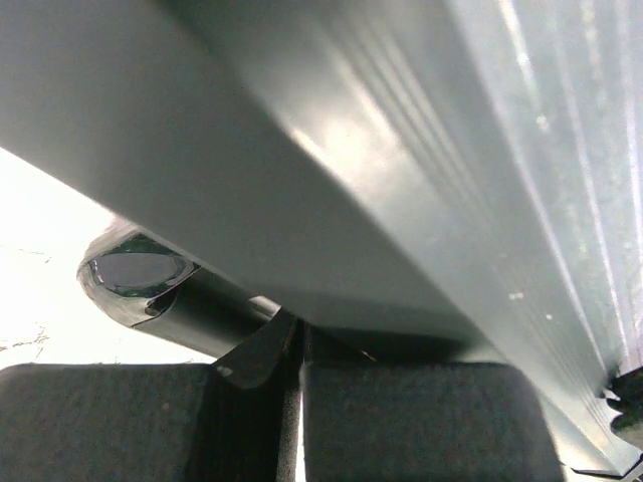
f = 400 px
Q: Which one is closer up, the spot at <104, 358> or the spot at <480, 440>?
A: the spot at <480, 440>
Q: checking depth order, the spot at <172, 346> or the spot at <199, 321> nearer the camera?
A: the spot at <199, 321>
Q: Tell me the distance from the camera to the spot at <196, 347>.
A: 129 millimetres
